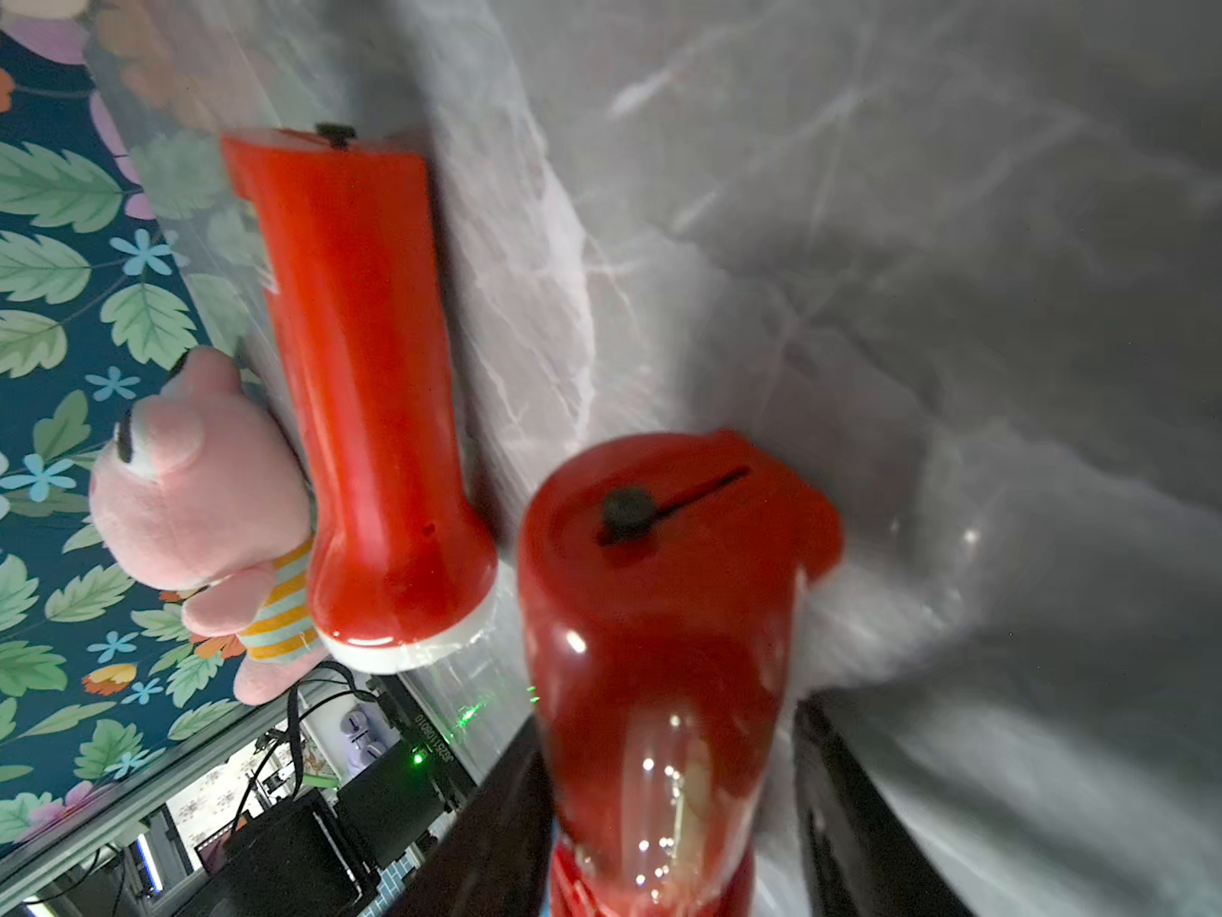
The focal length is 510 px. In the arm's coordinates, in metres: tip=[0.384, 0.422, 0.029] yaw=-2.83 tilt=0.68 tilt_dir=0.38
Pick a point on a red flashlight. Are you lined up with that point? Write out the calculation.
Red flashlight: pixel (402, 575)
Going straight down, the gripper lands at: (707, 688)
Gap right in the image ~ -0.073 m
Gap up in the image ~ 0.004 m
Image right, in the arm's axes = (cos(yaw), sin(yaw)) = (cos(-2.83), sin(-2.83)) = (-0.952, -0.307)
Image up, in the arm's axes = (-sin(yaw), cos(yaw)) = (0.307, -0.952)
Move = gap right * image right + gap up * image up = -0.073 * (-0.952, -0.307) + 0.004 * (0.307, -0.952) = (0.071, 0.019) m
New position = tip + move = (0.384, 0.422) + (0.071, 0.019) = (0.455, 0.441) m
Length of the move = sqrt(0.071**2 + 0.019**2) = 0.073 m
Lined up (within 0.02 m)? 0.073 >= 0.02, so no
